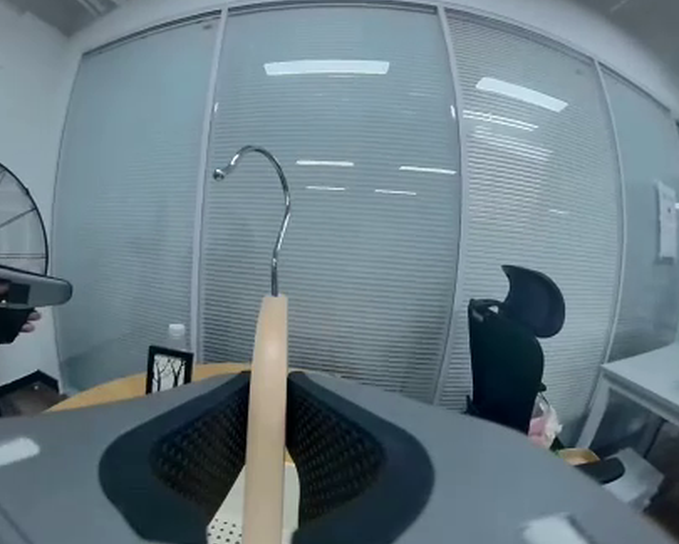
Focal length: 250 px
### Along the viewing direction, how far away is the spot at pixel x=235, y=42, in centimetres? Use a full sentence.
Seen from the camera, the spot at pixel x=235, y=42 lies at a depth of 84.4 cm.

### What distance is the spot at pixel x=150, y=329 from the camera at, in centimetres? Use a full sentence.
The distance from the camera to the spot at pixel x=150, y=329 comes out to 96.9 cm.

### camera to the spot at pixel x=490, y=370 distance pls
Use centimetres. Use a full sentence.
The spot at pixel x=490, y=370 sits 72.8 cm from the camera.

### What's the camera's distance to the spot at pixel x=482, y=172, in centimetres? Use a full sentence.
The scene depth at the spot at pixel x=482, y=172 is 94.8 cm.

